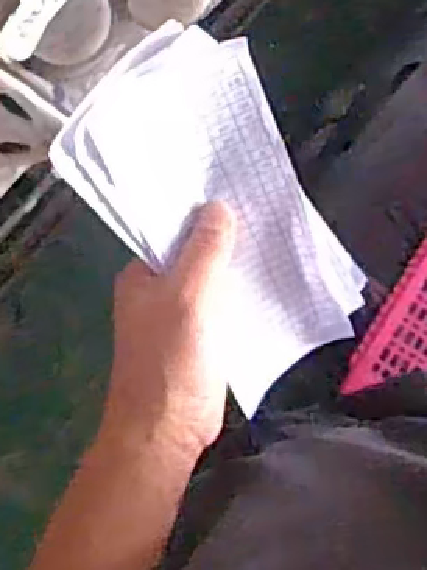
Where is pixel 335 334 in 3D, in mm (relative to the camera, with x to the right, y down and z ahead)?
(75, 30, 548)

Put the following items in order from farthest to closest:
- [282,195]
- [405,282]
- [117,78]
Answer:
[405,282] → [282,195] → [117,78]

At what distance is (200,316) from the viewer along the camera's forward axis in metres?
0.452

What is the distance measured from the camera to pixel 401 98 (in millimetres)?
1252

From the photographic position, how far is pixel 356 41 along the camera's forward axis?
123.0 centimetres

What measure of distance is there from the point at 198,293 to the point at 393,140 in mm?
882

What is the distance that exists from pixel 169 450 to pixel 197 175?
0.470ft

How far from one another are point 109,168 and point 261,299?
0.130 meters

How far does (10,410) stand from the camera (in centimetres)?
155.2

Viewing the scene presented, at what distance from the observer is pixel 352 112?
125.6 cm

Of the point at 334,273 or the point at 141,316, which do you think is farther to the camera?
the point at 334,273

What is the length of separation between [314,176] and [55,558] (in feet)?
2.973

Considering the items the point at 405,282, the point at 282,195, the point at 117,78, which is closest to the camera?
the point at 117,78

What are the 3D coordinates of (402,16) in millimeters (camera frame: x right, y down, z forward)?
(267, -378, 1228)

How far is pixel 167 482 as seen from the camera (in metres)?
0.462

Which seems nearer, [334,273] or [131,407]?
[131,407]

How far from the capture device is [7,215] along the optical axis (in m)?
0.831

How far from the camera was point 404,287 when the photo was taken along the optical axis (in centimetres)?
119.3

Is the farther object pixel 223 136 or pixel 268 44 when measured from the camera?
pixel 268 44

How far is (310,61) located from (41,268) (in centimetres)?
56.0

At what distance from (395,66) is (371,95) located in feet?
0.173

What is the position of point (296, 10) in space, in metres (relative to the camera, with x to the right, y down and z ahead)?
(0.117, -0.384, 1.217)

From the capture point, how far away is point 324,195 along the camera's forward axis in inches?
50.16
